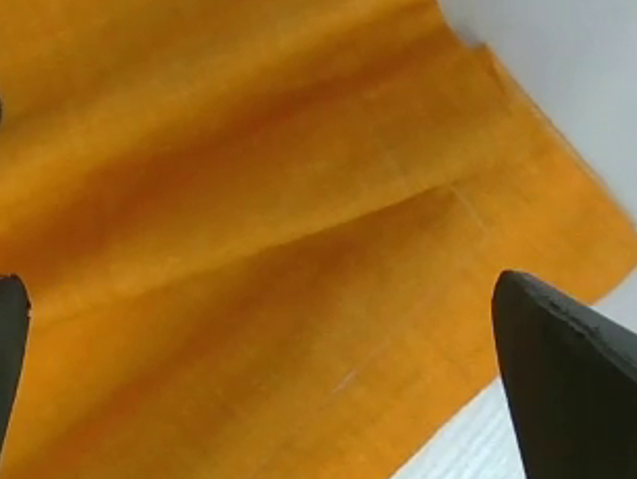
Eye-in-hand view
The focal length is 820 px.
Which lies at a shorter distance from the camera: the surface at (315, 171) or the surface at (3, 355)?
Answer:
the surface at (3, 355)
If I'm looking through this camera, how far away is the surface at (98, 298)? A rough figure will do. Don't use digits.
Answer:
twenty-nine centimetres
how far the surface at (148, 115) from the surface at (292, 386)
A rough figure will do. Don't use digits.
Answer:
twelve centimetres
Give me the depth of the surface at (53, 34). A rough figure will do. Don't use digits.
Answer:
thirty centimetres
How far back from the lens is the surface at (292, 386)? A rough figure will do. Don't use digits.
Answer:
thirty-three centimetres
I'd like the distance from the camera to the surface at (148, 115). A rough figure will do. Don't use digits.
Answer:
thirty centimetres
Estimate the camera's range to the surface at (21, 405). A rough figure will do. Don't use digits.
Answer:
thirty-one centimetres
